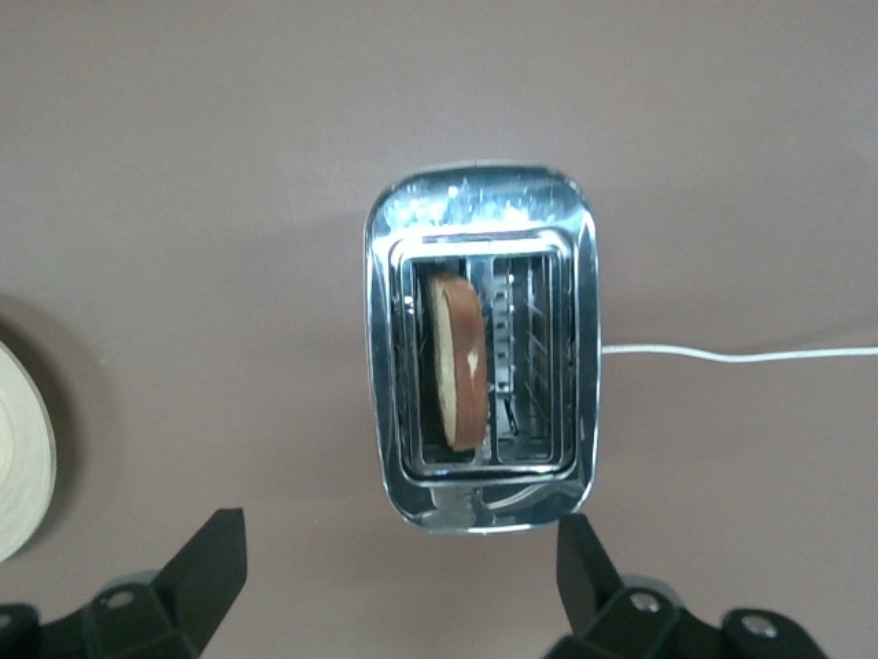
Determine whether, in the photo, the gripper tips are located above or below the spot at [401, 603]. Above.
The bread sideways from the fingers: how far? Right 20 mm.
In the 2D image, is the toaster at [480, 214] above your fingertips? Yes.
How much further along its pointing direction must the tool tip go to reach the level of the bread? 141 mm.
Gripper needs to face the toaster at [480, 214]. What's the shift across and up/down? Right 36 mm and up 112 mm.
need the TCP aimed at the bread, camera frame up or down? Up.
